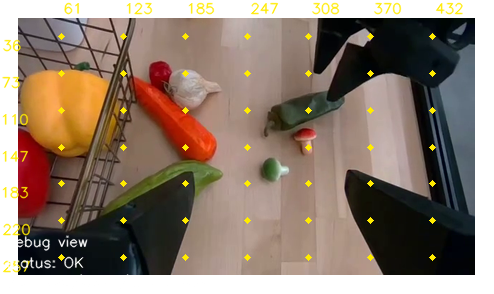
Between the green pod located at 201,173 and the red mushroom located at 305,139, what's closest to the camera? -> The green pod.
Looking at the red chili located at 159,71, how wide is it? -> 2.5 centimetres.
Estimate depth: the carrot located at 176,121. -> 26.2 centimetres.
